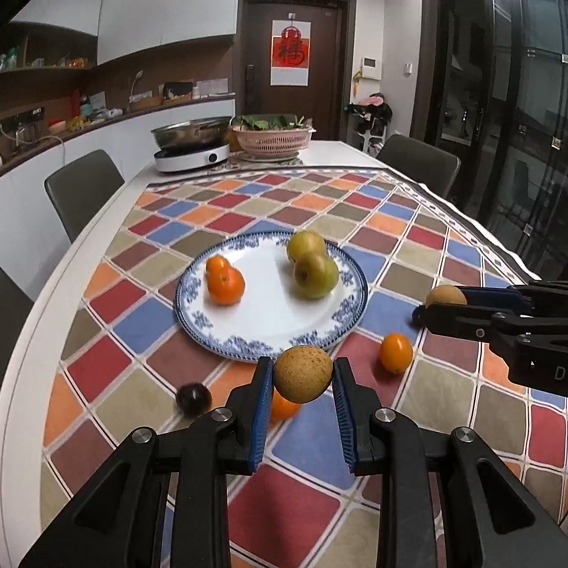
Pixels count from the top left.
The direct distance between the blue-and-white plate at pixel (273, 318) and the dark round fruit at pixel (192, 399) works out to 12.0 cm.
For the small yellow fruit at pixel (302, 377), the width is 2.4 cm.
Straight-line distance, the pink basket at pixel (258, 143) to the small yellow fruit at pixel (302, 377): 75.1 cm.
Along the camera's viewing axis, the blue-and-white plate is 27.3 cm out.
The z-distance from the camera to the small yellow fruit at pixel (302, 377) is 10.3 cm.
